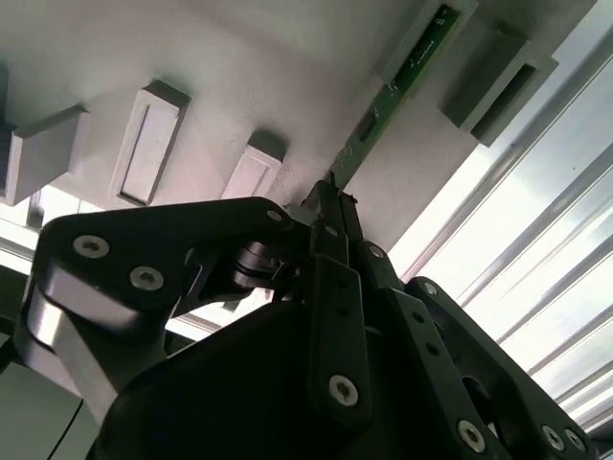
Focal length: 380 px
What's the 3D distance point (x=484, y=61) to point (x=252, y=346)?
around 13.8 centimeters
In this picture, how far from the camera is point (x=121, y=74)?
around 15.9 centimeters
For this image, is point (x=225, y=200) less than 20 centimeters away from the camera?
yep
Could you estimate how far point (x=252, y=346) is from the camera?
around 7.5 centimeters
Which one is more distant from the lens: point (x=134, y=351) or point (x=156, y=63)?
point (x=156, y=63)
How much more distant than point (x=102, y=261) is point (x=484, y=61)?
around 7.3 centimeters
